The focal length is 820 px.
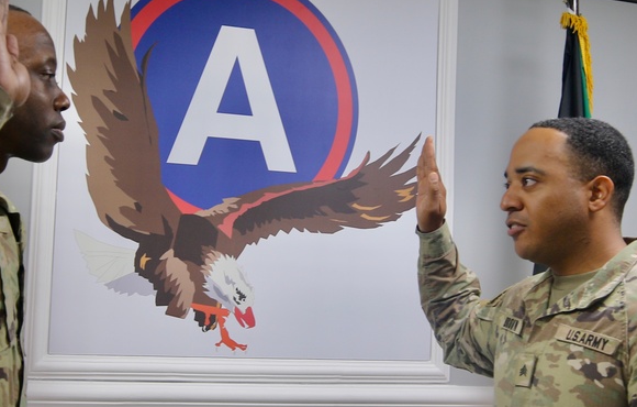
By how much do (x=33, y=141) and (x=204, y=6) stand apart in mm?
1100

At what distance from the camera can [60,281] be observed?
231 centimetres

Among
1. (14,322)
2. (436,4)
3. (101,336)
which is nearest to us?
(14,322)

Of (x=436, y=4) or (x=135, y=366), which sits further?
(x=436, y=4)

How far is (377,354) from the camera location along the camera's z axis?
2620mm

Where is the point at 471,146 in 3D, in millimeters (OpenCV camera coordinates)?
(513, -190, 2817)

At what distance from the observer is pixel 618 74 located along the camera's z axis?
10.0ft

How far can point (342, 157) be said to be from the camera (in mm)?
2644

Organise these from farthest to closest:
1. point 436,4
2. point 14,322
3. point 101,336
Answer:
point 436,4 → point 101,336 → point 14,322

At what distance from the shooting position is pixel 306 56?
8.61 ft

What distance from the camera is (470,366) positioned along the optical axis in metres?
2.23

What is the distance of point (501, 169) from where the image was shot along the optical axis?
9.34 ft

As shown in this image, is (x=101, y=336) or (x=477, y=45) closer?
(x=101, y=336)

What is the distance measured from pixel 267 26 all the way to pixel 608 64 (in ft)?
4.23

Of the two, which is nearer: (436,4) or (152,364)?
(152,364)

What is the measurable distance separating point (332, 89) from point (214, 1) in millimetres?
463

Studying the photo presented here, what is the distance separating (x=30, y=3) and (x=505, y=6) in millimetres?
1591

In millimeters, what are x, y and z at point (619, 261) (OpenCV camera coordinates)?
(638, 123, 1804)

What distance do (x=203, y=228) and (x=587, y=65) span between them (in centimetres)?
136

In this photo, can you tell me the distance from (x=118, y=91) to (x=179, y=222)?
430 mm

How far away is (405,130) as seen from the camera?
8.96 ft

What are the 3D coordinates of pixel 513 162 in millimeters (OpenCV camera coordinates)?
(450, -96, 1947)

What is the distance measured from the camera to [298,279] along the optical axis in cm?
256
